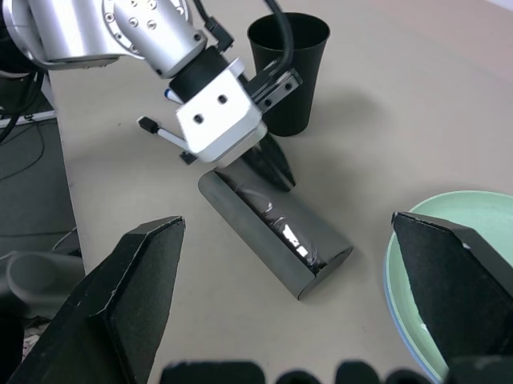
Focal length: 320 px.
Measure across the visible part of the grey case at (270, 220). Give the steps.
Physical size ≈ 6.8 cm
Endpoints: (246, 243), (297, 197)
Size in the image = sqrt((297 - 246)^2 + (243 - 197)^2) = 69 px
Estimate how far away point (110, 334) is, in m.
0.06
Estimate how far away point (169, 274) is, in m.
0.09
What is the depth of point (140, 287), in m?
0.07
